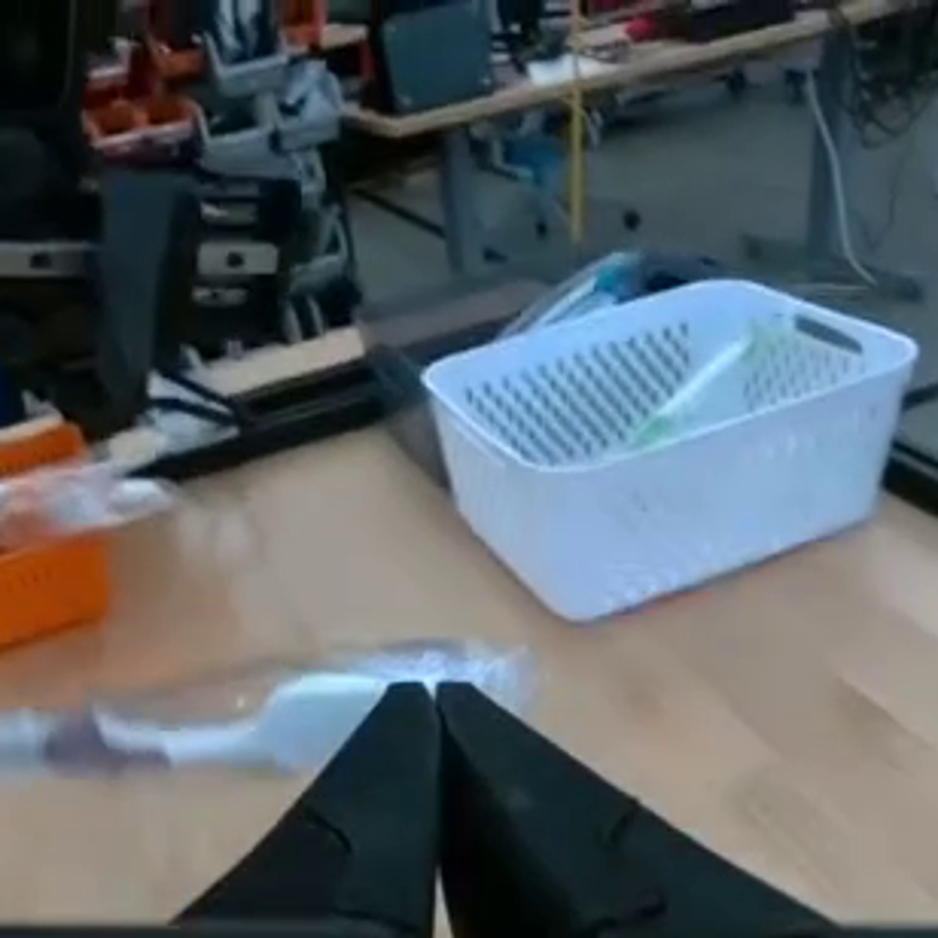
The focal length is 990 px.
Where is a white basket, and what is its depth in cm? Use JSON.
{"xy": [619, 522], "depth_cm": 41.4}
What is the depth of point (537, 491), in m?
0.41
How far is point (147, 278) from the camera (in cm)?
26.3
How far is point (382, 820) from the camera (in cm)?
7.1
